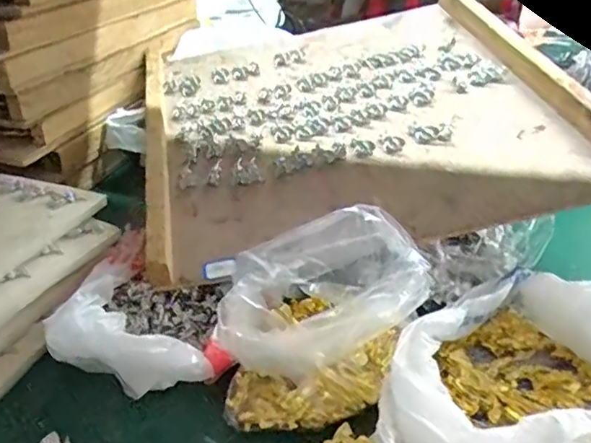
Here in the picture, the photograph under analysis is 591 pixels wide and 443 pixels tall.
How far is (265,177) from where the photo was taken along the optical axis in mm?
520

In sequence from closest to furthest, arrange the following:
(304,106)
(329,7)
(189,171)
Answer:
(189,171) < (304,106) < (329,7)

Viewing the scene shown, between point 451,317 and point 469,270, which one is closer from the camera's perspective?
point 451,317

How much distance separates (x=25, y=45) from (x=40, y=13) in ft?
0.107

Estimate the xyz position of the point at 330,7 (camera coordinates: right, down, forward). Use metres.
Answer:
(0.126, -0.802, 2.141)

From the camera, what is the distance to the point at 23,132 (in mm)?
535

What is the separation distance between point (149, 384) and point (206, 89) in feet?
1.245

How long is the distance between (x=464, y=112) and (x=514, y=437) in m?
0.342

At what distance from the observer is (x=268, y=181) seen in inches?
20.36

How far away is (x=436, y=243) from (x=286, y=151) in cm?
16.5

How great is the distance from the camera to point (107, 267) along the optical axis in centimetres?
44.1

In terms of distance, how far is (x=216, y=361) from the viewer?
1.273ft

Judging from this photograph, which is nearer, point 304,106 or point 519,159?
point 519,159

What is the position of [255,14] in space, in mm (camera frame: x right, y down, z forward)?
(-124, -636, 1731)

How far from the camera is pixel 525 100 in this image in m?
0.563

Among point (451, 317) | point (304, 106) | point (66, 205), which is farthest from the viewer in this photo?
point (304, 106)

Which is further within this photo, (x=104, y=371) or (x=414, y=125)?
(x=414, y=125)

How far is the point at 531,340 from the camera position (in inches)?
17.13

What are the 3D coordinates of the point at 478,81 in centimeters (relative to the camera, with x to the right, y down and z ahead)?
(18.3, -14.2, 59.5)

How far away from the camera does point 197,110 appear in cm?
61.0

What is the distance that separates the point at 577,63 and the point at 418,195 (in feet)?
1.180

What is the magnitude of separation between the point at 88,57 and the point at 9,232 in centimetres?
25.4

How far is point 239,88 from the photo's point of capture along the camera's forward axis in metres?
0.638
